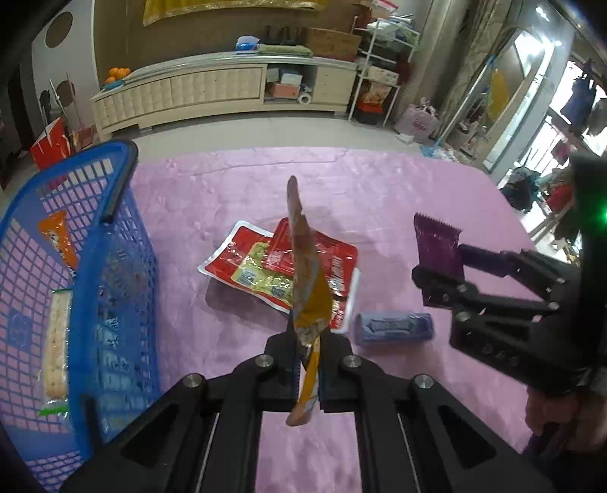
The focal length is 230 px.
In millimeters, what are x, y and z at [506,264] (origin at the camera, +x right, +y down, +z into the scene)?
(153, 8, 130)

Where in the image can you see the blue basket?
(114, 266)

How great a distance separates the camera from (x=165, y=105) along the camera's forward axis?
95.0 centimetres

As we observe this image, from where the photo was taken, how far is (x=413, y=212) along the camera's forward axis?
0.991 ft

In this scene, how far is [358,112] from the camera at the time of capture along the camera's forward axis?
133.2 cm

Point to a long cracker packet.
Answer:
[57,341]

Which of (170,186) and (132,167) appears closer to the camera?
(132,167)

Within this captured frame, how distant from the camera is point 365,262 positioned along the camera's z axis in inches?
9.51

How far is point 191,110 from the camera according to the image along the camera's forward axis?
3.428 feet

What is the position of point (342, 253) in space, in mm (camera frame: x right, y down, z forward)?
(37, 0, 239)

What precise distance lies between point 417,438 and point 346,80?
5.268 feet

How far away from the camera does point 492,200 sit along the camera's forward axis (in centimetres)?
37.4

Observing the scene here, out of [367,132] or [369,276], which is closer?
[369,276]

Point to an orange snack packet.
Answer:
(304, 266)

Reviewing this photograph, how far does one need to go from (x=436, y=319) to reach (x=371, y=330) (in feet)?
0.291

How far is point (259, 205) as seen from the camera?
0.259 metres

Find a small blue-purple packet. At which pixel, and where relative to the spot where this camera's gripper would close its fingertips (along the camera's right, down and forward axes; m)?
(395, 328), offset (0.078, 0.031, 0.057)

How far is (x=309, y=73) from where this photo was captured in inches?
43.67

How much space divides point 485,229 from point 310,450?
40.4 cm

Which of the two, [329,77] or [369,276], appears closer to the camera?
[369,276]

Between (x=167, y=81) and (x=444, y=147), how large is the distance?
1.907 m
